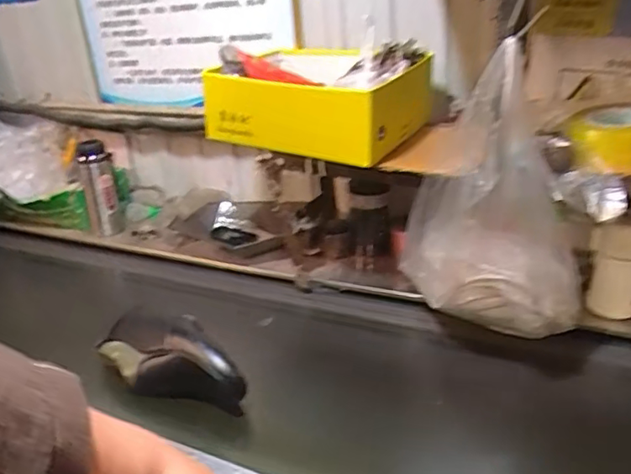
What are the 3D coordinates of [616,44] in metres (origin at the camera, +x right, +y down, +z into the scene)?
(0.512, -0.329, 0.994)

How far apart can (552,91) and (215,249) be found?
0.754 metres

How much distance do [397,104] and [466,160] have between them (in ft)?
0.875

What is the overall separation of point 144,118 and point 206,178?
0.209 metres

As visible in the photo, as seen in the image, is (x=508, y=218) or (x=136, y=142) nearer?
(x=508, y=218)

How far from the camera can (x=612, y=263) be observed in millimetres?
938

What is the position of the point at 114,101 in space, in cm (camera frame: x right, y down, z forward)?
(-50.3, -34.0, 139.0)

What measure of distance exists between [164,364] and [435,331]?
44.9cm

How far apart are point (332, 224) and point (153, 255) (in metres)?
0.413

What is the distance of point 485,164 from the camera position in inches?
29.96

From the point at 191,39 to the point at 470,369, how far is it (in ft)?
2.972

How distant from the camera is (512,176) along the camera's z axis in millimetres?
866

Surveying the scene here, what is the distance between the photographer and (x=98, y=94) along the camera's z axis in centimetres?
140.1

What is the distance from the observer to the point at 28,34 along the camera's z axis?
4.690 ft

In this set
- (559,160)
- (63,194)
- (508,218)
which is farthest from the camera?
(63,194)

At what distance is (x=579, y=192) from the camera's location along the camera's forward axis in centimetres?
80.6

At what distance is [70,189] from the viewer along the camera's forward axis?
54.00 inches

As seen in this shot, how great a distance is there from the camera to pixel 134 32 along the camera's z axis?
4.272ft

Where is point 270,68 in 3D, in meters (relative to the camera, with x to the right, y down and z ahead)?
(-0.082, -0.302, 1.011)

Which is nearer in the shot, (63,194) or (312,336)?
(312,336)

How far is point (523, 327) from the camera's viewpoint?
83.4 centimetres

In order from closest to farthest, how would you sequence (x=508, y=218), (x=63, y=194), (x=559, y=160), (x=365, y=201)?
1. (x=559, y=160)
2. (x=508, y=218)
3. (x=365, y=201)
4. (x=63, y=194)

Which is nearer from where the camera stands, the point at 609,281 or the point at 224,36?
the point at 609,281
